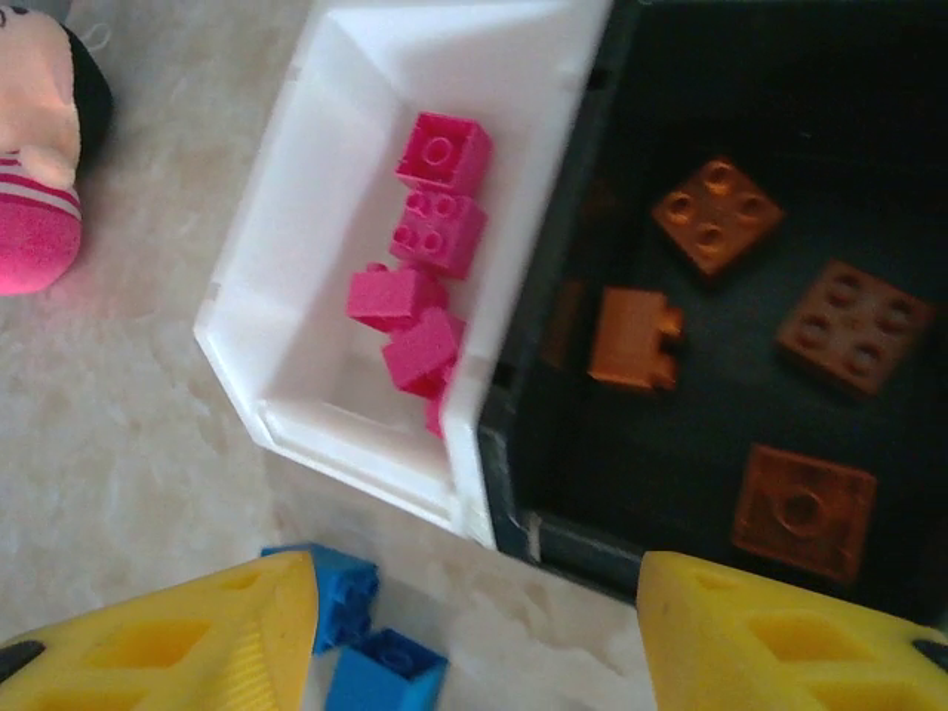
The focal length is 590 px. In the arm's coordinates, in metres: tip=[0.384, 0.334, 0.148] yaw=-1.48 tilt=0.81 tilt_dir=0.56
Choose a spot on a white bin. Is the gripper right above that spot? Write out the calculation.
White bin: at (289, 319)
Where the gripper would land: (607, 549)
Gap right in the picture ≈ -0.126 m
Gap up in the picture ≈ 0.090 m
Picture right, in the arm's axes = (cos(yaw), sin(yaw)) = (cos(-1.48), sin(-1.48)) = (0.091, -0.996)
Picture up, in the arm's axes = (-sin(yaw), cos(yaw)) = (0.996, 0.091)
Move = gap right × picture right + gap up × picture up = -0.126 × (0.091, -0.996) + 0.090 × (0.996, 0.091) = (0.078, 0.134) m
Goal = tip + move = (0.384, 0.334) + (0.078, 0.134) = (0.462, 0.468) m
Distance to move = √(0.078² + 0.134²) = 0.155 m
Lined up (within 0.02 m)? 0.155 ≥ 0.02, so no
